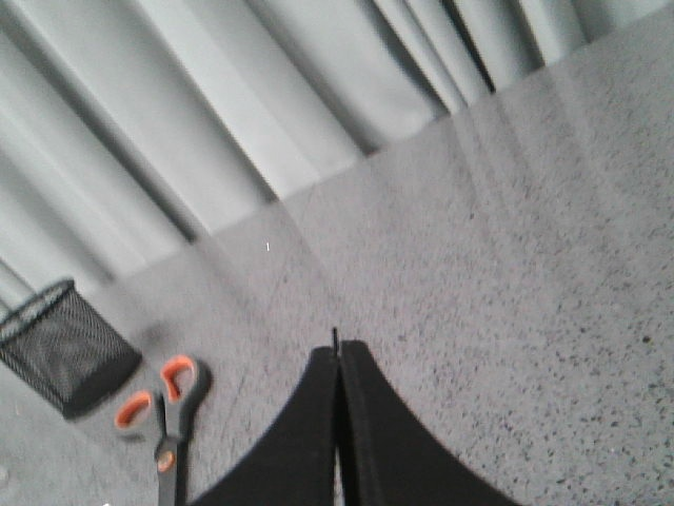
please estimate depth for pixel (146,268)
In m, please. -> 0.74 meters
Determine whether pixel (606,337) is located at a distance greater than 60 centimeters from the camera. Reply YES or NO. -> NO
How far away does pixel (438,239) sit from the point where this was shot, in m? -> 0.37 meters
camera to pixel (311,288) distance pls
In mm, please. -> 417 millimeters
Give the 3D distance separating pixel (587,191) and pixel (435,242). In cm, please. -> 10 centimeters
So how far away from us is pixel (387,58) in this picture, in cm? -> 59 centimeters
